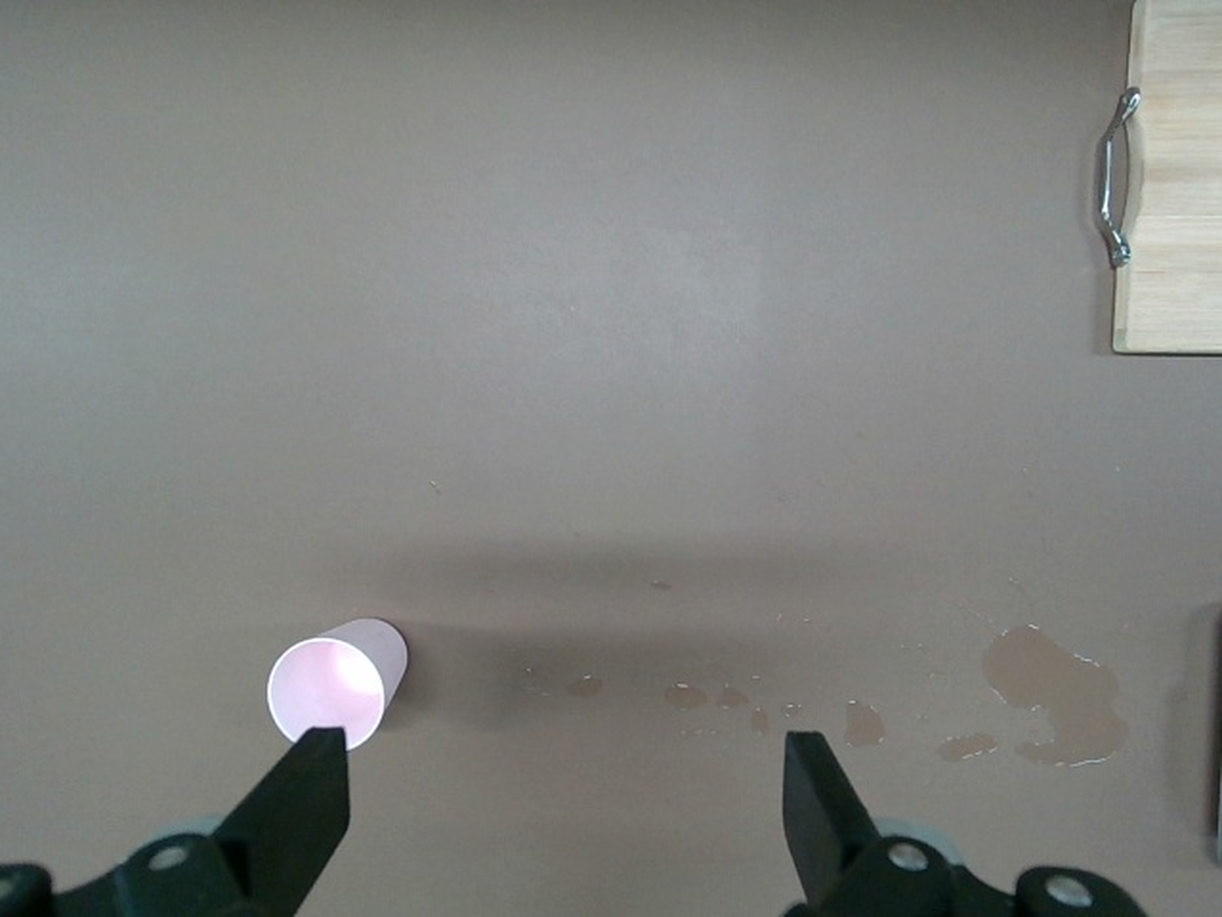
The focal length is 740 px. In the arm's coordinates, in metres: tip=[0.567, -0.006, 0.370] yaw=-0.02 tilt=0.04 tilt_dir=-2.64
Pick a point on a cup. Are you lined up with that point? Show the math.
Cup: pixel (333, 679)
Spot straight below the gripper: (622, 495)
Gap right in the image ≈ -0.210 m
Gap up in the image ≈ -0.128 m
Image right, in the arm's axes = (cos(yaw), sin(yaw)) = (cos(-0.02), sin(-0.02)) = (1.000, -0.020)
Image up, in the arm's axes = (-sin(yaw), cos(yaw)) = (0.020, 1.000)
Move = gap right · image right + gap up · image up = -0.210 · (1.000, -0.020) + (-0.128) · (0.020, 1.000) = (-0.213, -0.124) m
Target = tip + move = (0.567, -0.006) + (-0.213, -0.124) = (0.354, -0.130) m
Distance to move = √((-0.213)² + (-0.124)²) = 0.246 m
Lined up (within 0.02 m)? 0.246 ≥ 0.02, so no
